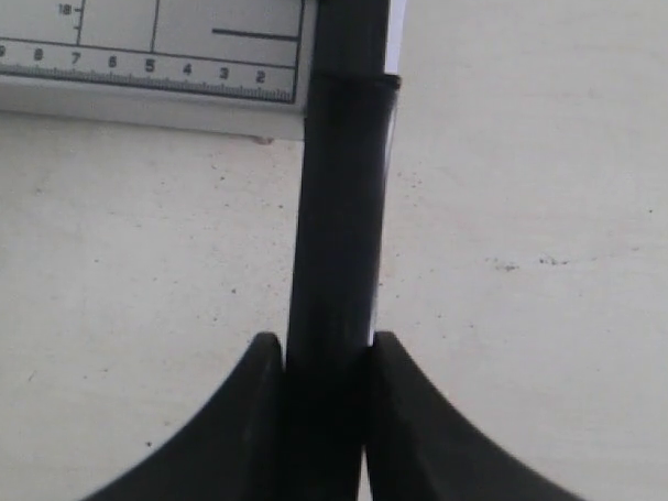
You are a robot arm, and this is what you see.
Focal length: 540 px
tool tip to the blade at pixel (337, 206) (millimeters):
39
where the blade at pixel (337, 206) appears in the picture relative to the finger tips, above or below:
above
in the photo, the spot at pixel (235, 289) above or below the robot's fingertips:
above
